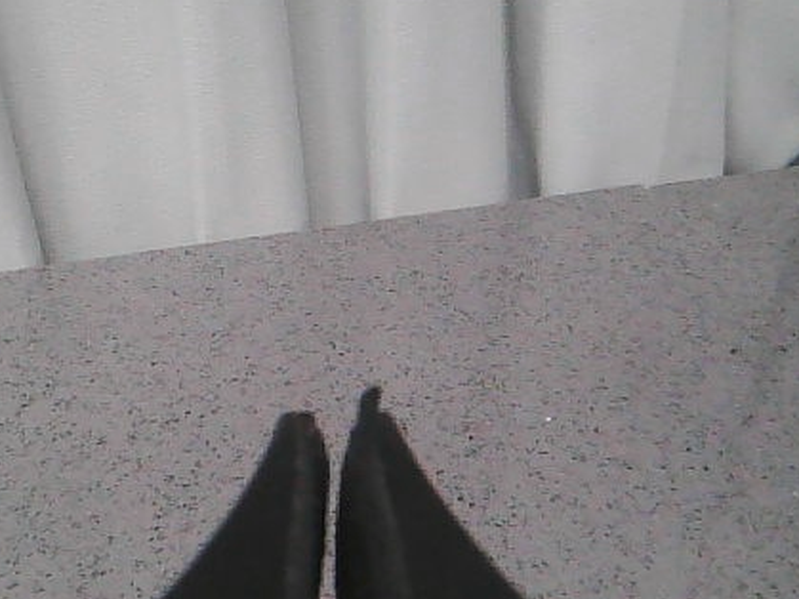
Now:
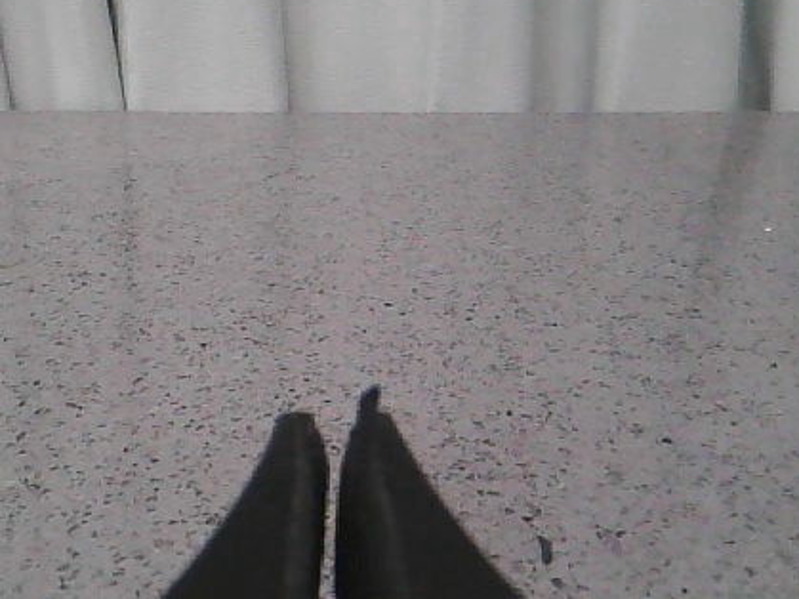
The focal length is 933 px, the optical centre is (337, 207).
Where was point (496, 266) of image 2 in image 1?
hidden
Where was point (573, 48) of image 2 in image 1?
[344, 156]
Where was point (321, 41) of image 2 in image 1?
[70, 178]
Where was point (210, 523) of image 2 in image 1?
out of view
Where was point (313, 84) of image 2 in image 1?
[69, 224]
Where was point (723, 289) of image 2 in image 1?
[510, 543]
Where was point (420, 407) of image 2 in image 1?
out of view
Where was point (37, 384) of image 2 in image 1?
out of view
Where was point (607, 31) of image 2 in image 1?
[376, 141]
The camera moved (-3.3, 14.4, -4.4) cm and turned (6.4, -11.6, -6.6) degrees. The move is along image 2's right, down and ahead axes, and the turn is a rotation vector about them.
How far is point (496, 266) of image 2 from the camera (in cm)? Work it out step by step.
In image 1: hidden, so can't triangulate
Depth by eye ~ 38.6 cm
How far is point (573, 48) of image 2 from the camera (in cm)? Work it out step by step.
In image 1: (344, 156)
Lens distortion: small
Without the rotation = (344, 156) rotated by (-6.4, 11.6, 6.6) degrees = (536, 273)
Shift in y = 273 - 48 = 225 px
Pixels from centre = 273 - 207 = 66 px
Depth = (focal length * move down - pixels from centre * move ahead) / shift = (933 * 14.4 - 66 * (-4.4)) / 225 = (13435.2 - (-290.4)) / 225 = 13725.6 / 225 = 61.0 cm
